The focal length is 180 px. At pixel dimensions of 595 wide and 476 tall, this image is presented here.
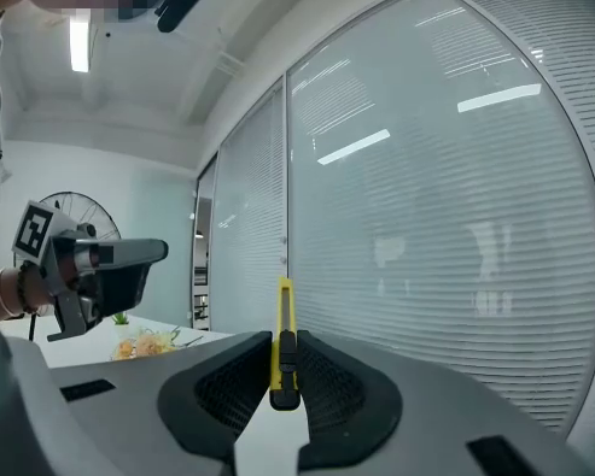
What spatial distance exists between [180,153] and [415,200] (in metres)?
2.918

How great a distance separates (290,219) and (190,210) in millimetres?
2010

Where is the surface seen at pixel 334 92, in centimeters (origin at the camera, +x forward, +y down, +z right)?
(72.9, -69.2, 18.6)

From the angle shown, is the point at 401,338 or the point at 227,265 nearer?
the point at 401,338

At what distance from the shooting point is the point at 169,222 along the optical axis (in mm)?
2045

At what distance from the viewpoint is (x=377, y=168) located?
583 mm

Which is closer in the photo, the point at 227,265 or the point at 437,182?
the point at 437,182

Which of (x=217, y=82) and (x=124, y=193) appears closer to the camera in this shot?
(x=124, y=193)

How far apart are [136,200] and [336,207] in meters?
2.424

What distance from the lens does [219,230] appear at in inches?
58.08

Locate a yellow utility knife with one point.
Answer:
[281,344]

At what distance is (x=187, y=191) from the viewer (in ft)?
7.361

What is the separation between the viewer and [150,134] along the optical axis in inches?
76.23

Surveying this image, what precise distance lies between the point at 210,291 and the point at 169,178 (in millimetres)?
1705

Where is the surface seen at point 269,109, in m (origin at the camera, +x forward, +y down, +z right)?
(1.130, -0.919, -0.186)

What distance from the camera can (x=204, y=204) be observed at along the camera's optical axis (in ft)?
7.797

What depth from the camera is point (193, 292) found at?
2.170 m

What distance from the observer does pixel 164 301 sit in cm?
188.7
